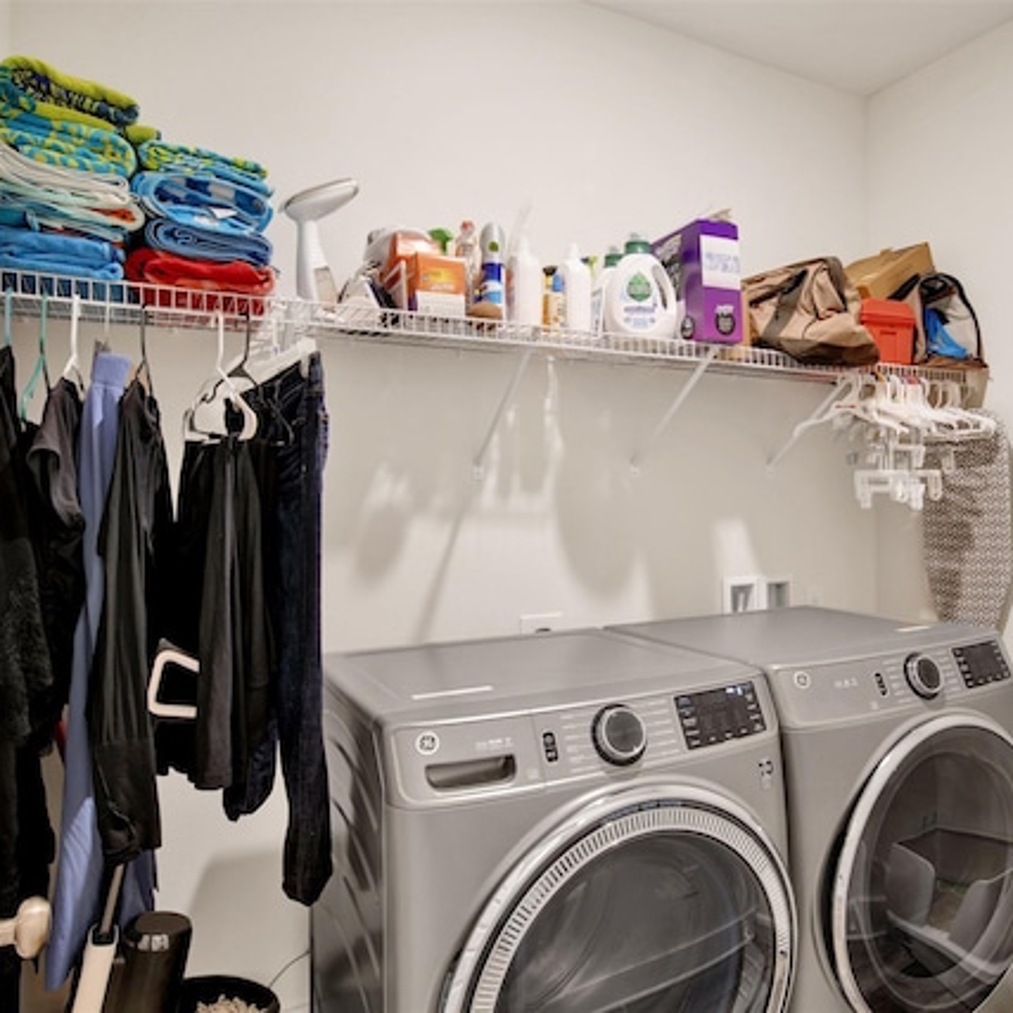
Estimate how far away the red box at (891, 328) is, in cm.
227.9
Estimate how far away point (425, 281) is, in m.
1.63
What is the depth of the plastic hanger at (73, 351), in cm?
126.1
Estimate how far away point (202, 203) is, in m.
1.40
